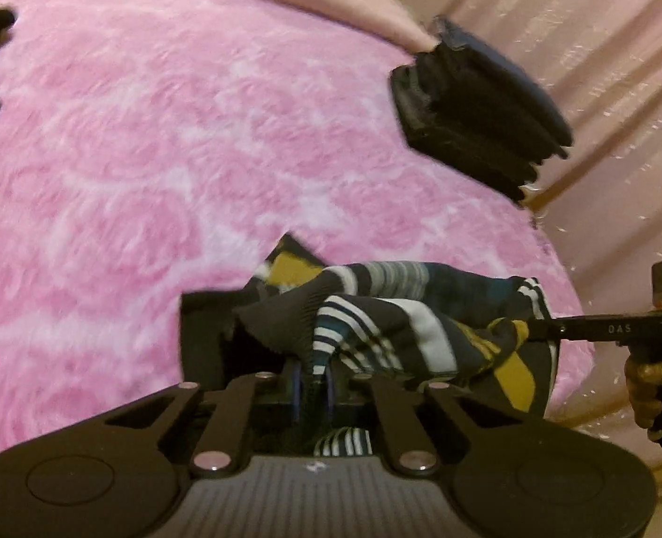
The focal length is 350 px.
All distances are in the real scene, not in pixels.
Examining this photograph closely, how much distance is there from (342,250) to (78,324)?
0.259m

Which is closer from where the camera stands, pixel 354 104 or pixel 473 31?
pixel 354 104

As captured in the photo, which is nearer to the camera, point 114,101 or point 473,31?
point 114,101

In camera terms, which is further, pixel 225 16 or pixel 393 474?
pixel 225 16

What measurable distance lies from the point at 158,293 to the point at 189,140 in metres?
0.182

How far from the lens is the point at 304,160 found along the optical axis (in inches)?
16.15

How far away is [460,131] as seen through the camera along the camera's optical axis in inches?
23.37

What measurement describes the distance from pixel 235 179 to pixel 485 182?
0.527 metres

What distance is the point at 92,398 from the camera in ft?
0.603

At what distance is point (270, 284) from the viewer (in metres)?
0.291

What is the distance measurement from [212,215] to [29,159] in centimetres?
20.1

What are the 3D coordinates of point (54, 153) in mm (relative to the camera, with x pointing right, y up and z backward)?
(-263, 114, -246)

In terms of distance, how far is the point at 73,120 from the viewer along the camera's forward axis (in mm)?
272

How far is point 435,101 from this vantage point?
1.800 feet

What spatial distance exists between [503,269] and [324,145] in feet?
1.130

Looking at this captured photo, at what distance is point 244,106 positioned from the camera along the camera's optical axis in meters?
0.411

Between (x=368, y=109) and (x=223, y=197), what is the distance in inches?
14.37

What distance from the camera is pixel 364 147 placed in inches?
19.43

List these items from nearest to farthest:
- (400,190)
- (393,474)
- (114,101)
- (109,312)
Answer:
(393,474) < (109,312) < (114,101) < (400,190)

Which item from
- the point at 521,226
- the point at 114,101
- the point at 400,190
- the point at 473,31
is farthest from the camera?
the point at 473,31

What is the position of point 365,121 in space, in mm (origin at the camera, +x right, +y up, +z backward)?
(58, 242, -540)

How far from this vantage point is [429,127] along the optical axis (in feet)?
1.842

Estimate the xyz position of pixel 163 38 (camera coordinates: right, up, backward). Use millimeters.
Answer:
(-253, 358, -412)
